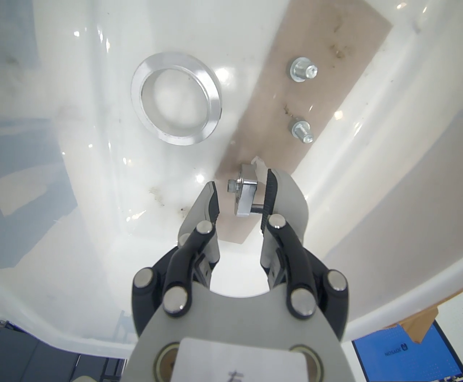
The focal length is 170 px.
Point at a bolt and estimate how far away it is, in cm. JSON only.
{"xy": [303, 69], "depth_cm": 9.5}
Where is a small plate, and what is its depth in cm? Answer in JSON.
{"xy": [246, 193], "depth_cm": 12.0}
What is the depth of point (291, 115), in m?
0.12
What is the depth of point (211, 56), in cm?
9.4
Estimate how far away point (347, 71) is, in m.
0.10
